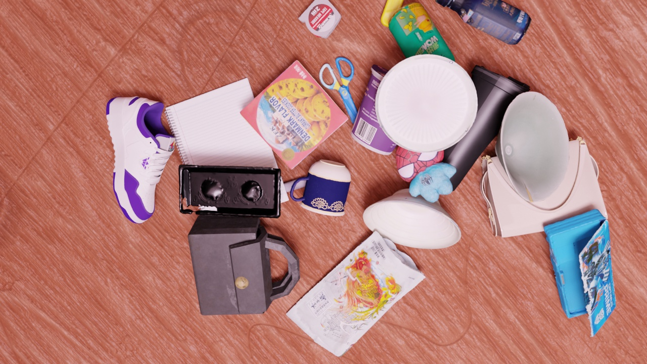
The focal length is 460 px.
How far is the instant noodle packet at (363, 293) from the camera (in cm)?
92.1
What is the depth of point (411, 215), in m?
0.82
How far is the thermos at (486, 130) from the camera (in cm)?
81.2
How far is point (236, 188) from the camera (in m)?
0.83
